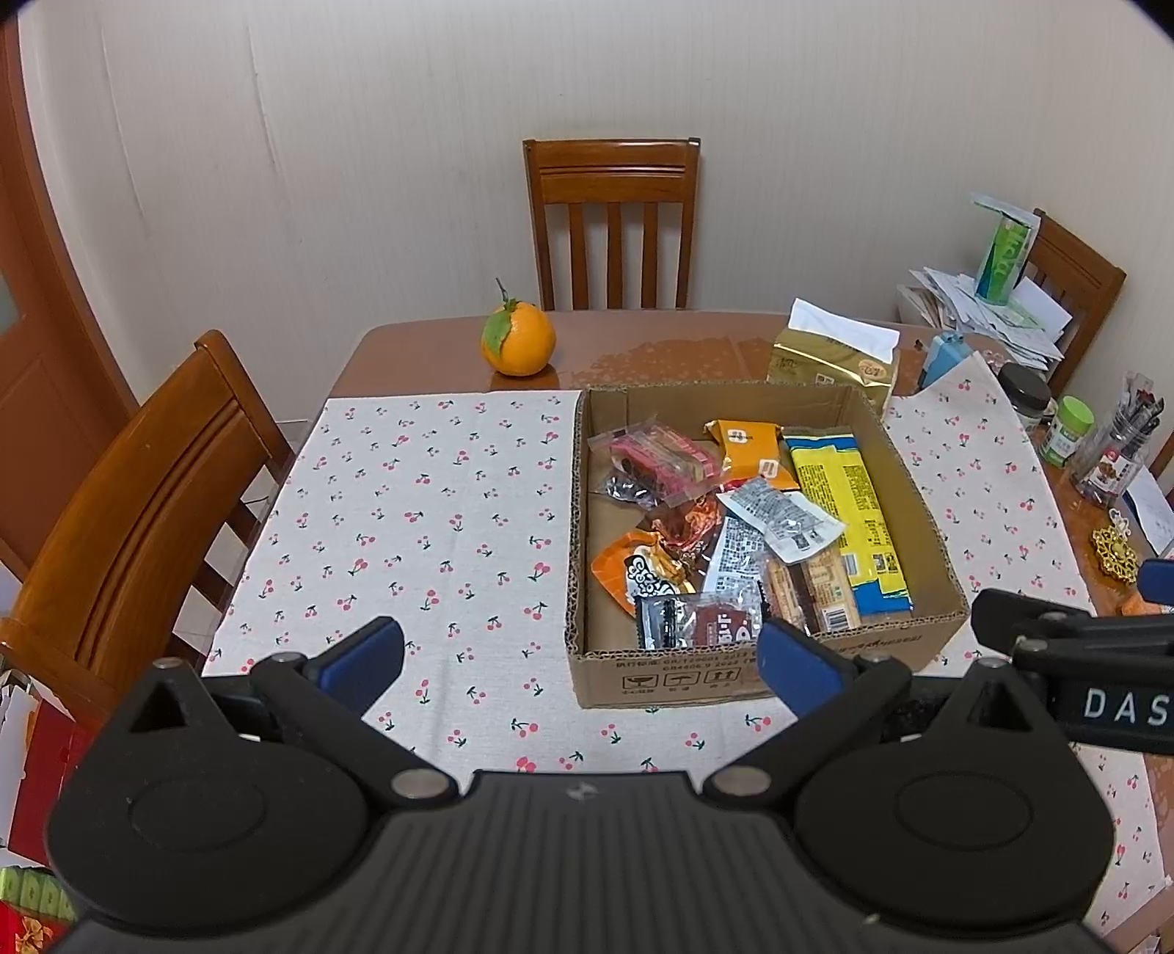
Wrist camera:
the orange @ (519, 332) width (real) (inches):
3.0
the box @ (613, 674) compared to the yellow packet @ (748, 445), nearer:
box
the orange @ (519, 332) depth value (inches):
21.4
